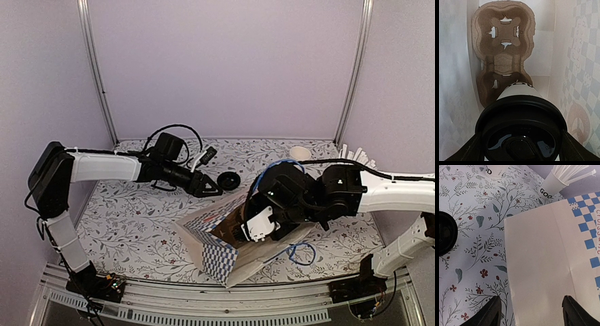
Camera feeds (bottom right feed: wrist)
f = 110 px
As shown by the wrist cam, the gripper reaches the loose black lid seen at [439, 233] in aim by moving up.
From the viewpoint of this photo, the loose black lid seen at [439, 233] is 171 mm away.
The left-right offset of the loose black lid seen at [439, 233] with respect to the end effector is 181 mm left.
